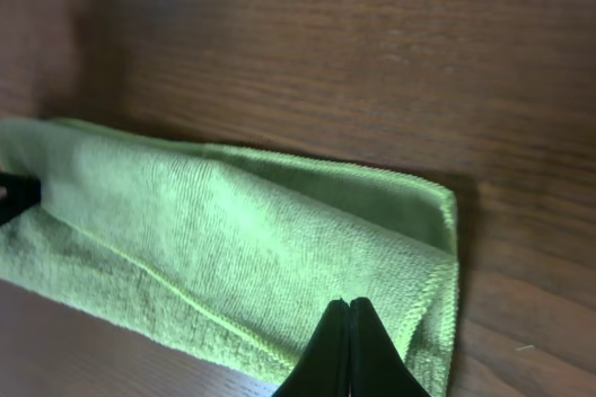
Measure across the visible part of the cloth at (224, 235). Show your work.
True size ≈ 11.5 cm
Edges: (205, 359), (238, 147)
Size in the image = √((238 - 205)² + (359 - 147)²) = 215 px
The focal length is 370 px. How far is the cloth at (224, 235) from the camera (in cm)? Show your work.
Distance = focal length × true size / size in the image = 370 × 11.5 / 215 = 19.8 cm
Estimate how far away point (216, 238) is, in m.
0.192
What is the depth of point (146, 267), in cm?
21.0
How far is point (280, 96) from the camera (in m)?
0.198
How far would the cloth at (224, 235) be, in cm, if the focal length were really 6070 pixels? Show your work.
Distance = focal length × true size / size in the image = 6070 × 11.5 / 215 = 324.7 cm
